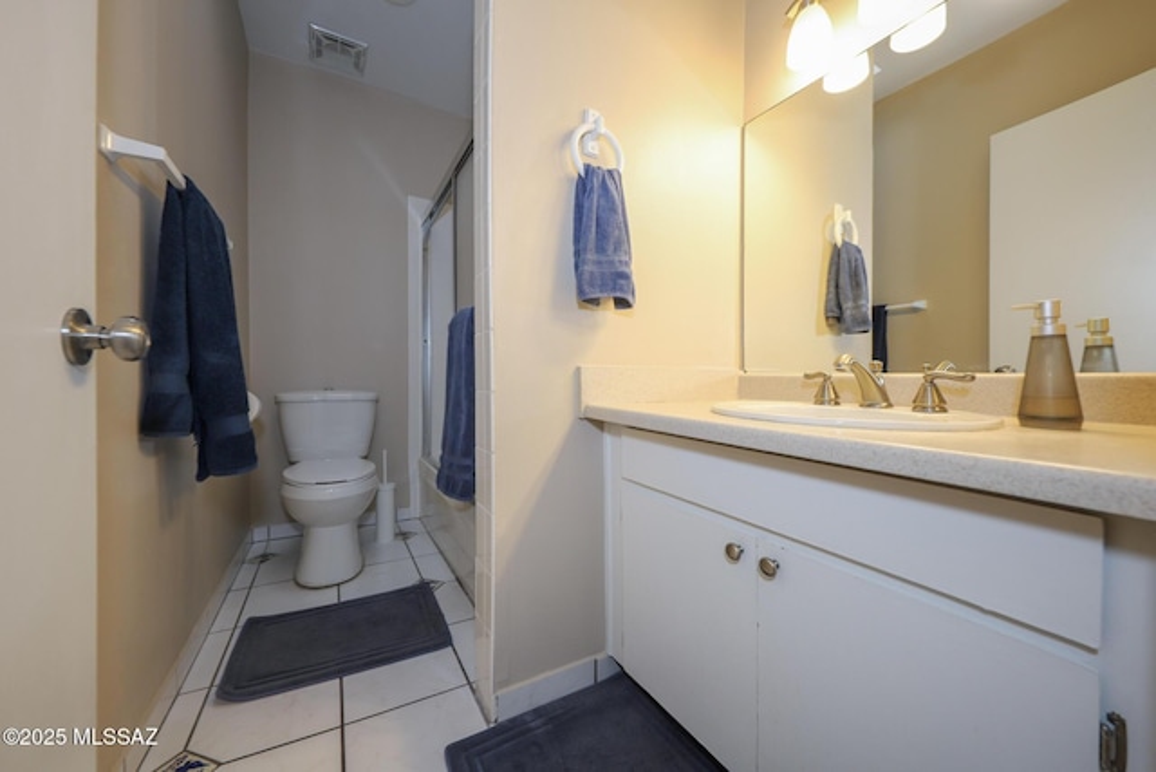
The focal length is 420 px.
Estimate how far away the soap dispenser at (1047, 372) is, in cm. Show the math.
Opposite edges: (1045, 299), (1051, 428)
Physical span ~ 23.0 cm
Apparent span = sqrt((1051 - 1045)**2 + (428 - 299)**2) = 129 px
Distance from the camera = focal length * physical span / apparent span = 420 * 23.0 / 129 = 74.9 cm
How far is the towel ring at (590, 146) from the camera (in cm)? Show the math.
Opposite edges: (584, 111), (584, 171)
Physical span ~ 15.8 cm
Apparent span = 171 - 111 = 60 px
Distance from the camera = focal length * physical span / apparent span = 420 * 15.8 / 60 = 110.6 cm
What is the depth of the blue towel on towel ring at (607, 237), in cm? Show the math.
Opposite edges: (586, 164), (599, 306)
Physical span ~ 36.4 cm
Apparent span = sqrt((599 - 586)**2 + (306 - 164)**2) = 143 px
Distance from the camera = focal length * physical span / apparent span = 420 * 36.4 / 143 = 106.9 cm
